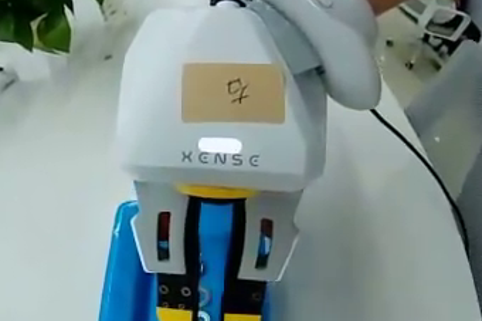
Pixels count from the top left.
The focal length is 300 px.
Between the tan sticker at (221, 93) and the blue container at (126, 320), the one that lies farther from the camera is the blue container.
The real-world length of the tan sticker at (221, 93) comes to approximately 25 mm.
